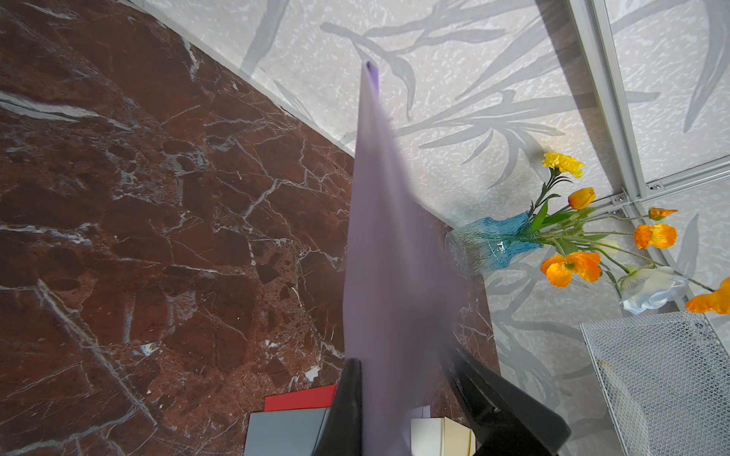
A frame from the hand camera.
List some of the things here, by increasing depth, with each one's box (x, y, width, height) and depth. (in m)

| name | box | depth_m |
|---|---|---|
| gray box | [243, 408, 85, 48] | 0.285 |
| red book | [264, 385, 72, 27] | 0.319 |
| orange flower | [649, 207, 29, 14] | 0.356 |
| orange flower | [634, 224, 44, 25] | 0.363 |
| white flower | [619, 266, 69, 49] | 0.400 |
| orange flower | [541, 252, 61, 36] | 0.402 |
| yellow flower | [568, 188, 28, 22] | 0.476 |
| yellow flower | [543, 152, 41, 26] | 0.503 |
| blue glass vase | [445, 212, 97, 65] | 0.633 |

